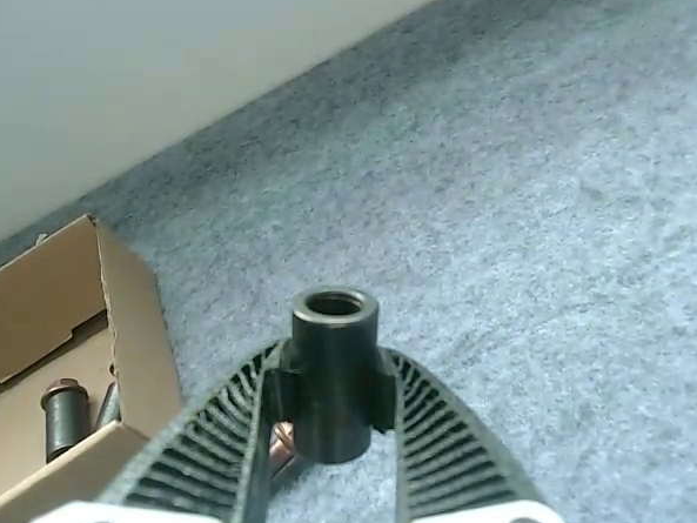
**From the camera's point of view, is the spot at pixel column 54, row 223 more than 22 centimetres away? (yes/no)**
Yes.

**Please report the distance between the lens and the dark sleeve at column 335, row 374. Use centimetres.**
Roughly 10.5 centimetres.

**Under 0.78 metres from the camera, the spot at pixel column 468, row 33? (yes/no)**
Yes.

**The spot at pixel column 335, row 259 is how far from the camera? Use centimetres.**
Roughly 27.9 centimetres.

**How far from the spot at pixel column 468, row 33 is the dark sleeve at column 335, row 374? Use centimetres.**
Roughly 33.7 centimetres.

